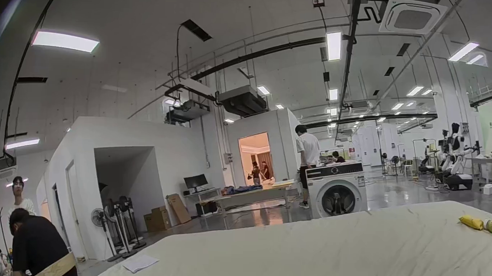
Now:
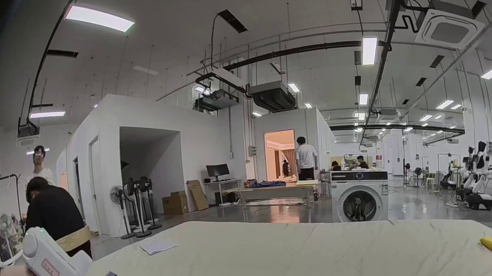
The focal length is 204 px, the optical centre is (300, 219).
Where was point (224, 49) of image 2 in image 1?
[190, 59]
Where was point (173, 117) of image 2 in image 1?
[146, 133]
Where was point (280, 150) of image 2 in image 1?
[256, 154]
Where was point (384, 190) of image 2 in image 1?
[361, 182]
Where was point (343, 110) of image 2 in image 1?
[315, 108]
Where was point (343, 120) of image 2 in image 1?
[316, 117]
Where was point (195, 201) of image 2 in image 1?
[177, 214]
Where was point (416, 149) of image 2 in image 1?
[391, 138]
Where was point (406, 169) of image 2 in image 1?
[383, 159]
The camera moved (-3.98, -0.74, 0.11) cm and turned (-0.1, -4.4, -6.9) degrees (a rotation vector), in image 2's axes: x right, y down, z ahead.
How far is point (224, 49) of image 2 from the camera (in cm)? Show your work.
In image 1: (190, 59)
Lens distortion: too large to triangulate
Estimated depth ≈ 475.7 cm
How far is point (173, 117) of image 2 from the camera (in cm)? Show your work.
In image 1: (146, 133)
Lens distortion: too large to triangulate
Estimated depth ≈ 434.1 cm
